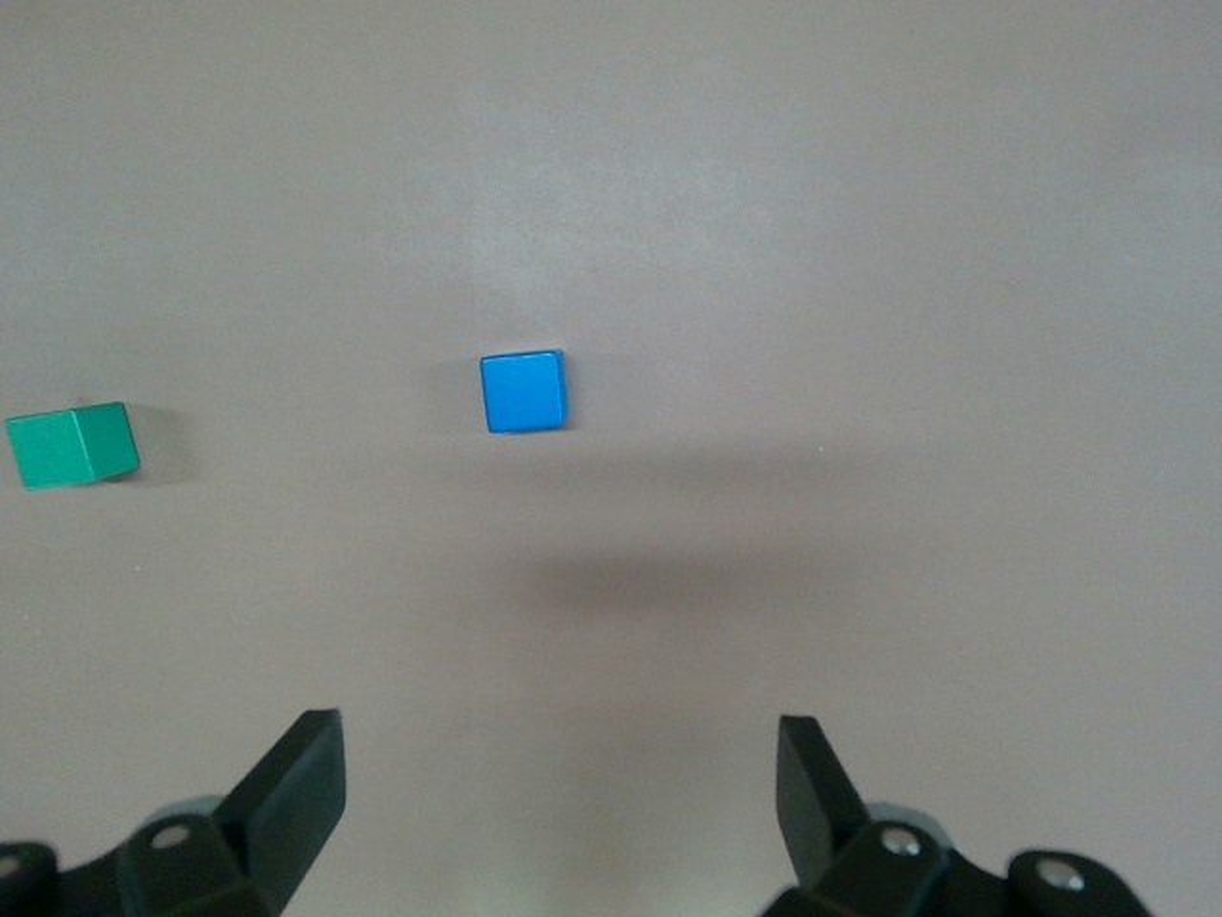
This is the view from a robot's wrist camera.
Looking at this image, is the blue cube seen at x=524, y=383 narrow enough for a gripper whose fingers open to 70mm? Yes
Work out the camera-relative left/right, up/down and forward/back move that takes the green cube seen at x=79, y=444 to the spot where the blue cube seen at x=524, y=383 is. (Unit: millimeters) Right 300mm / up 39mm / back 11mm
